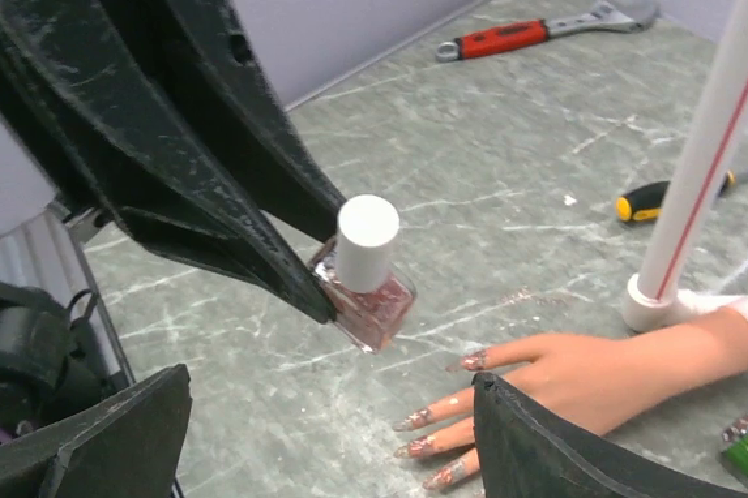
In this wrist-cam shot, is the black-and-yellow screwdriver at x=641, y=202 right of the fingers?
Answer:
yep
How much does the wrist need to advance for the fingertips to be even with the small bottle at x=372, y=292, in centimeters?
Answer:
around 3.7 centimeters
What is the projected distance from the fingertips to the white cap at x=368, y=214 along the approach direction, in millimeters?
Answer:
around 33 millimeters
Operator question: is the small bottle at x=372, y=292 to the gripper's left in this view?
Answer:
nope
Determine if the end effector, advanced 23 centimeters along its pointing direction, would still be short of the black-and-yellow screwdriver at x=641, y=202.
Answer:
yep
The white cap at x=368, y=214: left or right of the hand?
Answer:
right
